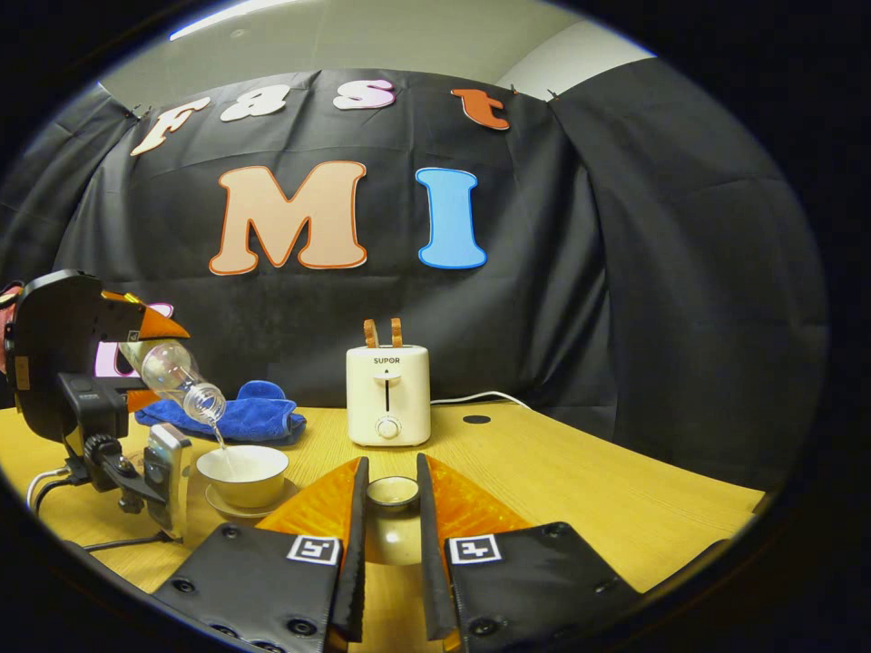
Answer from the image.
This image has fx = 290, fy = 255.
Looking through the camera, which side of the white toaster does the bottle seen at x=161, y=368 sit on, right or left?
left
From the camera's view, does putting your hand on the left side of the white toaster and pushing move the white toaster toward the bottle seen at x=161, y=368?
no
